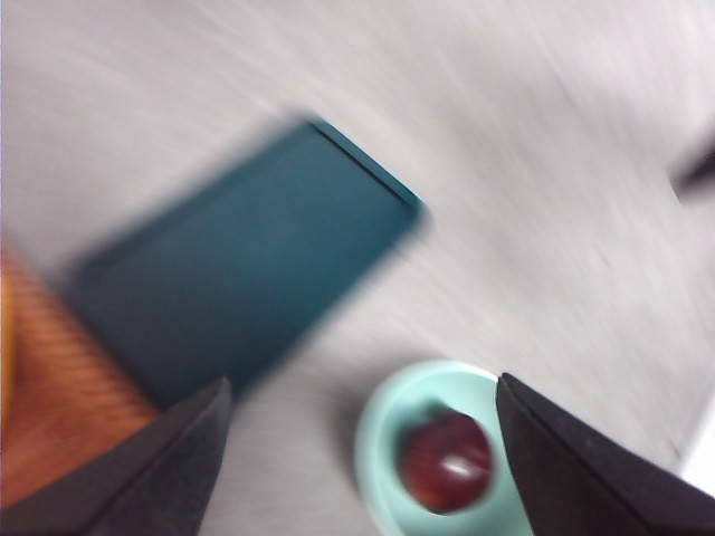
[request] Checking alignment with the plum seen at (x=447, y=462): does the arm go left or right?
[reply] Right
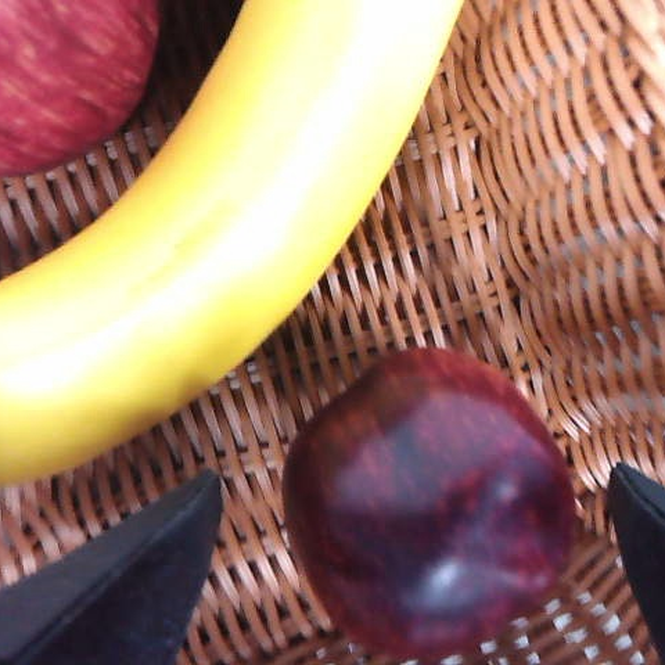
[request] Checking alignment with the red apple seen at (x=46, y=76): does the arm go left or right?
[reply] Left
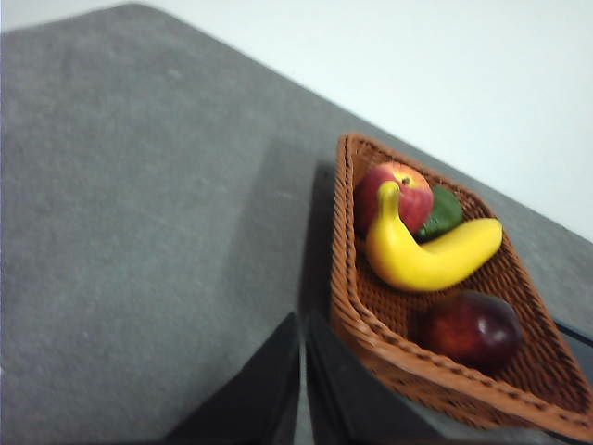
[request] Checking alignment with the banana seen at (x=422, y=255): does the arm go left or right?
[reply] Right
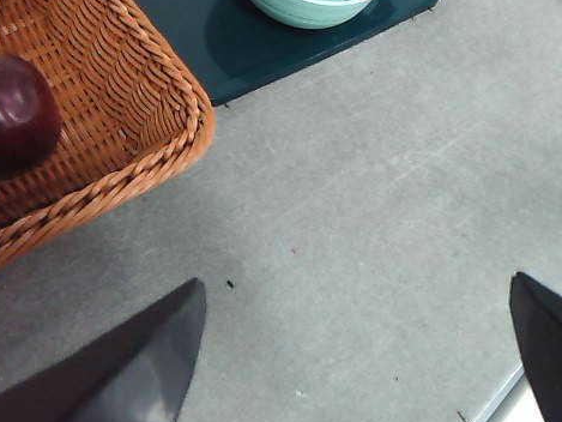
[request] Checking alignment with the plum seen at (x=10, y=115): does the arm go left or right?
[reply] Left
